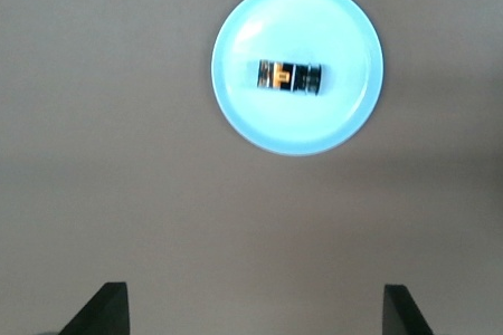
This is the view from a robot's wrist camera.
Teleop check — nudging the hand 100mm forward, would it still be short of the light blue plate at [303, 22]?
Answer:
Yes
how far left-right is the light blue plate relative to the hand
Answer:
32mm to the right, approximately.
Which direction, up or down in its own view, must the hand go to point right at the light blue plate?
Answer:
I'd say up.
